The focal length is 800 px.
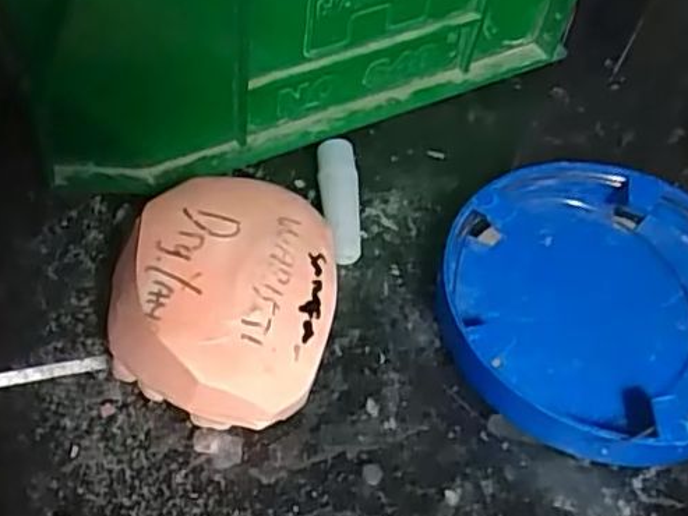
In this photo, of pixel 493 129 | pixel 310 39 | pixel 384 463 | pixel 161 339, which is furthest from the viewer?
pixel 493 129

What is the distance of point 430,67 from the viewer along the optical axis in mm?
247

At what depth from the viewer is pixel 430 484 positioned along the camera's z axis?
186 millimetres

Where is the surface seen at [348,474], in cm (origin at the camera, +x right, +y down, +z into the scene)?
(0.1, 4.9, 18.5)

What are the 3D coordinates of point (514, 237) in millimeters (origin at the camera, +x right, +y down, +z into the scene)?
(46, -6, 223)

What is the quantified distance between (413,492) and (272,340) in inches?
1.88

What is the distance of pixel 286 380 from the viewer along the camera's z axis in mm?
171

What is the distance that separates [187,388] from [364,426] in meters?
0.046

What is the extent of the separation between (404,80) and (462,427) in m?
0.109

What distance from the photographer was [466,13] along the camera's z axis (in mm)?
234

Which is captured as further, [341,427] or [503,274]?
[503,274]

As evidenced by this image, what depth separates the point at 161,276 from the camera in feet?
0.566

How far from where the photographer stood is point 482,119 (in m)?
0.253

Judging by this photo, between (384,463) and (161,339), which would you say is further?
(384,463)

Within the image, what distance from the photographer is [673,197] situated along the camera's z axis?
22.2cm

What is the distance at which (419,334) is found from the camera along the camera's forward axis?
20.5 cm

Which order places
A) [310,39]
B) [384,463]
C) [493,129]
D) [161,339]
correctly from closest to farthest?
[161,339], [384,463], [310,39], [493,129]

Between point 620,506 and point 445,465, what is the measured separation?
0.123 feet

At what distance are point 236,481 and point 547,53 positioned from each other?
6.62 inches

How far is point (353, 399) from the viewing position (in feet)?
0.636

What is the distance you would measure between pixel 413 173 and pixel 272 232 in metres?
0.064

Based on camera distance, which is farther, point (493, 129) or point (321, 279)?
point (493, 129)

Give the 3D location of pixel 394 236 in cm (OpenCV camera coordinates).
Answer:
(1.3, -0.6, 22.2)
